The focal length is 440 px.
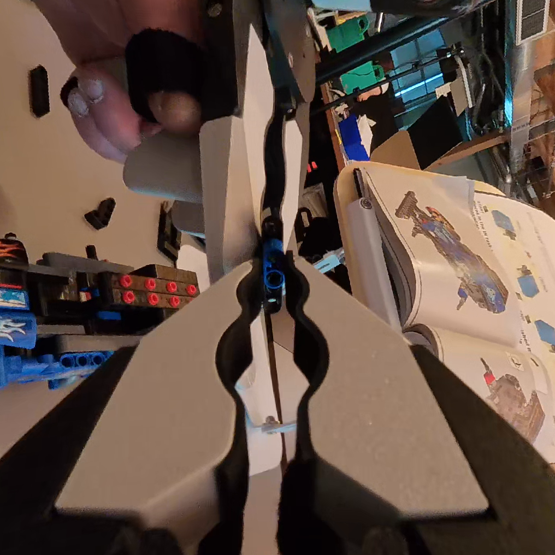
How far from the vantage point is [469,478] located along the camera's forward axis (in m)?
0.066

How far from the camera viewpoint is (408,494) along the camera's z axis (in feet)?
0.210

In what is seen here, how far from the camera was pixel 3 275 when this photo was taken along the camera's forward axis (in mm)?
174

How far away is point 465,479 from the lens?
0.066 m

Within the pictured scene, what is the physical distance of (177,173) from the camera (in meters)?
0.169

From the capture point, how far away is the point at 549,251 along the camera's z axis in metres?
0.500
